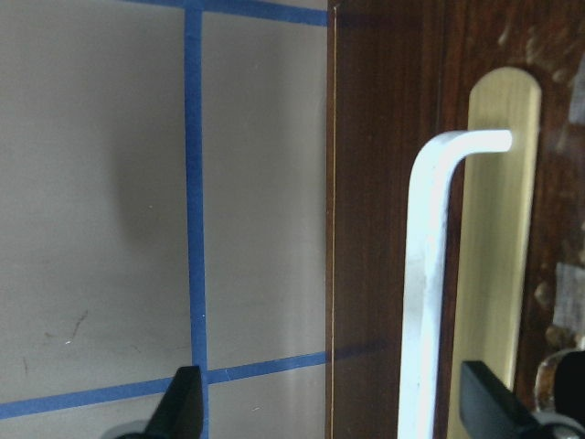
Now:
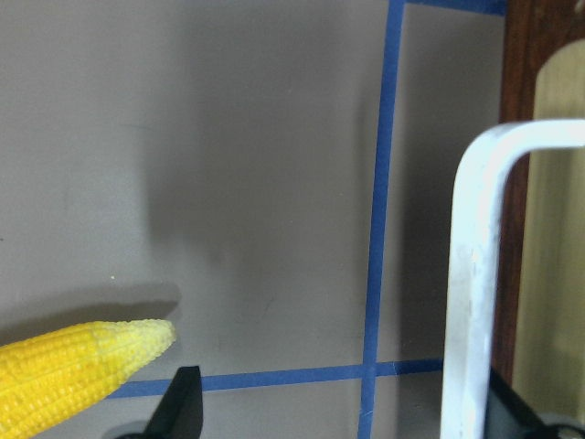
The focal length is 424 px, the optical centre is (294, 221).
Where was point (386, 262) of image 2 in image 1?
[208, 272]
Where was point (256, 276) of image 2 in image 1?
[62, 295]
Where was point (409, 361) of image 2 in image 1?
[241, 367]
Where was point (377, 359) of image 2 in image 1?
[208, 367]
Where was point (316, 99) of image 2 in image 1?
[113, 110]
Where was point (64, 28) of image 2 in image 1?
out of view
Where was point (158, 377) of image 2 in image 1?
out of view
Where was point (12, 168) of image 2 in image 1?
out of view
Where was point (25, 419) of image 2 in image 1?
out of view
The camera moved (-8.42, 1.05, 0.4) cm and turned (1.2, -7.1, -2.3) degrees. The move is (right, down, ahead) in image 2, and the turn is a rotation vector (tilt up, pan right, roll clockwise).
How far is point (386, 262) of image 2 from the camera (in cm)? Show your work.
Match in image 1: (208, 272)
Lens distortion: small
Corrected for the turn = (208, 272) rotated by (-1.2, 7.1, 2.3) degrees = (259, 278)
Shift in x = 259 - 386 = -127 px
Pixels from centre = 259 - 294 = -35 px
Depth = (focal length × move right - pixels from centre × move ahead) / shift = (424 × (-8.42) - (-35) × 0.4) / (-127) = (-3570.08 - (-14)) / (-127) = -3556.08 / (-127) = 28.0 cm
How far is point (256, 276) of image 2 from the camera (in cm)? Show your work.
Match in image 1: (62, 295)
Lens distortion: small
Corrected for the turn = (62, 295) rotated by (-1.2, 7.1, 2.3) degrees = (123, 292)
Shift in x = 123 - 256 = -133 px
Pixels from centre = 123 - 294 = -171 px
Depth = (focal length × move right - pixels from centre × move ahead) / shift = (424 × (-8.42) - (-171) × 0.4) / (-133) = (-3570.08 - (-68.4)) / (-133) = -3501.68 / (-133) = 26.3 cm
